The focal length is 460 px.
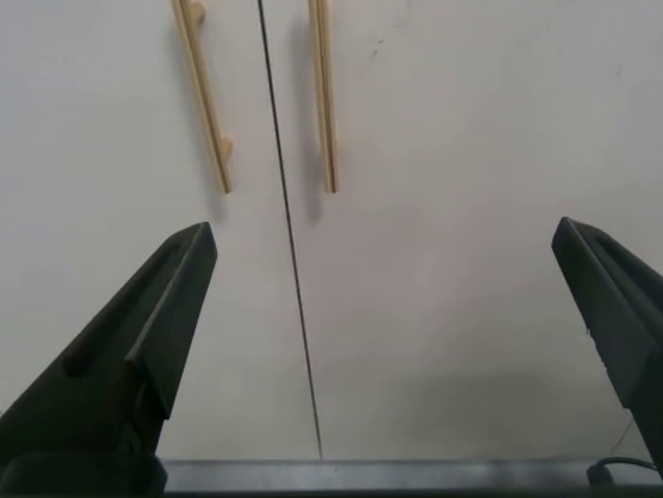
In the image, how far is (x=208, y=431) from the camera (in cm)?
58.7

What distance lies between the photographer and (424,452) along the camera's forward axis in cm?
62.4

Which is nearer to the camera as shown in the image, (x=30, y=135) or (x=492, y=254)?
(x=30, y=135)

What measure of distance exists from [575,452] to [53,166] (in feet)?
2.361

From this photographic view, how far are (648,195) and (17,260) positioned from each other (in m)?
0.532

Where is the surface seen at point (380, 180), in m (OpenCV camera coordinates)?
(0.038, -0.053, 0.344)

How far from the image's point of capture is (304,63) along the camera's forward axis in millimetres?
290

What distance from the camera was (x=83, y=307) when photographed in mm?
439

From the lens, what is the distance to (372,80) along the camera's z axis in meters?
0.296

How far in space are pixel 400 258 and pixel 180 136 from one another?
0.201 meters

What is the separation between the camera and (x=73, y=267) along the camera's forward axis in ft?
1.330

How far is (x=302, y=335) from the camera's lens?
462 millimetres

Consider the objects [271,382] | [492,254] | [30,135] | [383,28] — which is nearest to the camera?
[383,28]

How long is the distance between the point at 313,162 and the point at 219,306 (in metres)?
0.182

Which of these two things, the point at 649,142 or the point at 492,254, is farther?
the point at 492,254

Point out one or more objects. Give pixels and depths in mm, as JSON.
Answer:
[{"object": "cabinet doors", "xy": [466, 279], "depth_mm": 407}]

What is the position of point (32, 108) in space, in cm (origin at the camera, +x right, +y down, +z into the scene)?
(-20.3, -9.5, 31.4)

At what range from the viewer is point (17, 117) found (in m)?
0.318
